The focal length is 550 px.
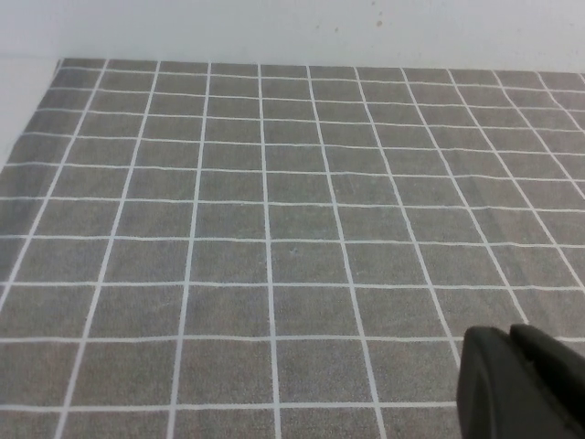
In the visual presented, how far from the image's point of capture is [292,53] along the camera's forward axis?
58.9 centimetres

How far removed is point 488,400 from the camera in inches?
3.46

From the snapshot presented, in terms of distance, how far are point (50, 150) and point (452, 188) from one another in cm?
32.2

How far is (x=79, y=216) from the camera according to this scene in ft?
1.265

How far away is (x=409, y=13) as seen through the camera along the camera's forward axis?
22.51 inches

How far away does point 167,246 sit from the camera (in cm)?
37.0

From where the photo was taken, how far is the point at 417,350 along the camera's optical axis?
321mm

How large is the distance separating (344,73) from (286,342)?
36.0 cm

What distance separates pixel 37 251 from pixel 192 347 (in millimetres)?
128

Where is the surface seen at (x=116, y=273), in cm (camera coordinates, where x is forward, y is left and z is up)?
(34.8, 10.8, -3.0)

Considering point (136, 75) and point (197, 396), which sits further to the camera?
point (136, 75)

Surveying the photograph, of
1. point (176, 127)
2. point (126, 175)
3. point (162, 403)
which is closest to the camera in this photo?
point (162, 403)

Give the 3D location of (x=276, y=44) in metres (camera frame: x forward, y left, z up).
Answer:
(0.582, 0.013, 0.192)

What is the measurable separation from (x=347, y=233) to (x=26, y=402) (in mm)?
224

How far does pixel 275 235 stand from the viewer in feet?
1.266

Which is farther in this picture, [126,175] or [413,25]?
[413,25]

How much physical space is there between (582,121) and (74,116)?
479mm

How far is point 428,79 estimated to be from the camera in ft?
1.944

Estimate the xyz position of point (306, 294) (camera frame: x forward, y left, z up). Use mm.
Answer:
(346, -11, -43)

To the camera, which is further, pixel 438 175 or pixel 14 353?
pixel 438 175

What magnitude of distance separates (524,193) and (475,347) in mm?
381

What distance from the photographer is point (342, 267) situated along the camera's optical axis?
0.368m

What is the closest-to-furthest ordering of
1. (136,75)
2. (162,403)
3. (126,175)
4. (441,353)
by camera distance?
1. (162,403)
2. (441,353)
3. (126,175)
4. (136,75)
